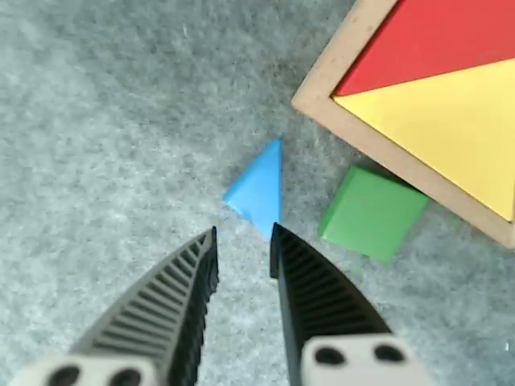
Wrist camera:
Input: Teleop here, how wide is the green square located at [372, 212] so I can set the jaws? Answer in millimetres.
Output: 36 millimetres
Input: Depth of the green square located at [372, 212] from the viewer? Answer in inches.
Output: 6.1 inches
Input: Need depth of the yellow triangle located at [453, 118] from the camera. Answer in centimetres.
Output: 13.8 centimetres
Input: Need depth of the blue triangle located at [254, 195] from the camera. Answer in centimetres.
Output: 15.2 centimetres
